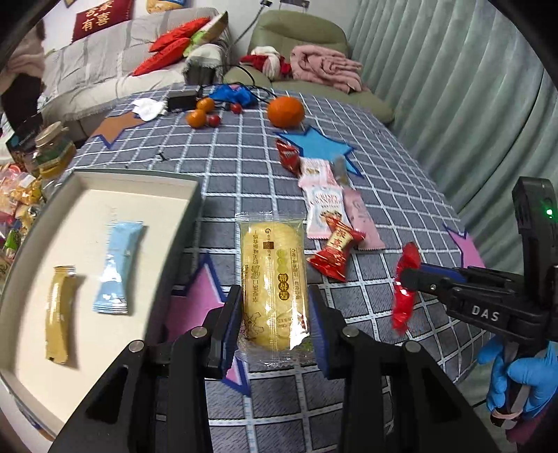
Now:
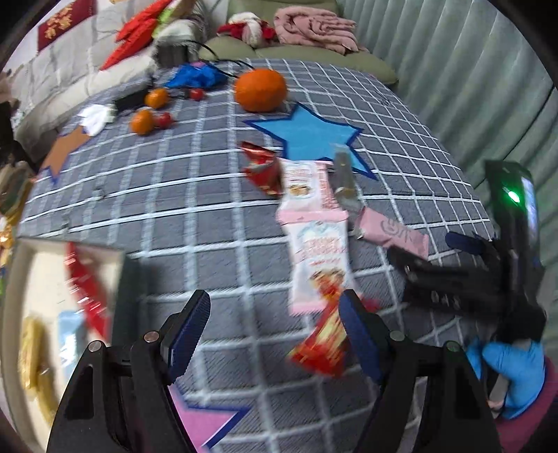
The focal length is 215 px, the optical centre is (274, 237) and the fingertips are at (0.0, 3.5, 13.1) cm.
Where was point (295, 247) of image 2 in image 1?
[310, 198]
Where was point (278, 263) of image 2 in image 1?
[297, 211]
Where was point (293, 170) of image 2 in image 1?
[308, 161]
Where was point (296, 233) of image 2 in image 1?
[310, 191]
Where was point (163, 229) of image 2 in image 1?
[218, 182]
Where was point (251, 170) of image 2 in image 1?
[284, 155]
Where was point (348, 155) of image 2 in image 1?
[344, 160]
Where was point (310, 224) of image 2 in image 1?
[320, 187]
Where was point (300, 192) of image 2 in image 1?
[313, 173]
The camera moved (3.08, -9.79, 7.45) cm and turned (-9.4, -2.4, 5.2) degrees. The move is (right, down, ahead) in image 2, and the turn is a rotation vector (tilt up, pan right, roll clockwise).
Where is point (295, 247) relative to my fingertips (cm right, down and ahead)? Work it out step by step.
Match in image 1: (310, 198)
Lens distortion: small
With the camera's turn undone = (310, 198) rotated by (9.4, 2.4, -5.2) degrees = (316, 156)
Disparity in y = 156 - 247 = -91 px
Pixels from centre = 156 - 237 = -81 px
Depth = (focal length * move down - pixels from centre * move ahead) / disparity = (215 * (-9.79) - (-81) * 7.45) / (-91) = (-2104.85 - (-603.45)) / (-91) = -1501.4 / (-91) = 16.5 cm
Right of the camera = (x - centre x) * depth / focal length = (295 - 274) * 16.5 / 215 = 1.6 cm
Down from the camera = (y - centre y) * depth / focal length = (247 - 237) * 16.5 / 215 = 0.8 cm
Offset = (right, down, depth) - fingertips = (1.6, 0.8, 16.5) - (0.0, 3.5, 13.1) = (1.6, -2.7, 3.4) cm
Between the fingers? no
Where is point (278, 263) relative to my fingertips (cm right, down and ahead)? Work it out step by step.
Match in image 1: (297, 211)
Lens distortion: small
With the camera's turn undone = (297, 211) rotated by (9.4, 2.4, -5.2) degrees = (303, 171)
Disparity in y = 171 - 263 = -92 px
Pixels from centre = 171 - 237 = -66 px
Depth = (focal length * move down - pixels from centre * move ahead) / disparity = (215 * (-9.79) - (-66) * 7.45) / (-92) = (-2104.85 - (-491.7)) / (-92) = -1613.15 / (-92) = 17.5 cm
Right of the camera = (x - centre x) * depth / focal length = (278 - 274) * 17.5 / 215 = 0.3 cm
Down from the camera = (y - centre y) * depth / focal length = (263 - 237) * 17.5 / 215 = 2.1 cm
Offset = (right, down, depth) - fingertips = (0.3, 2.1, 17.5) - (0.0, 3.5, 13.1) = (0.3, -1.4, 4.4) cm
Between the fingers? no
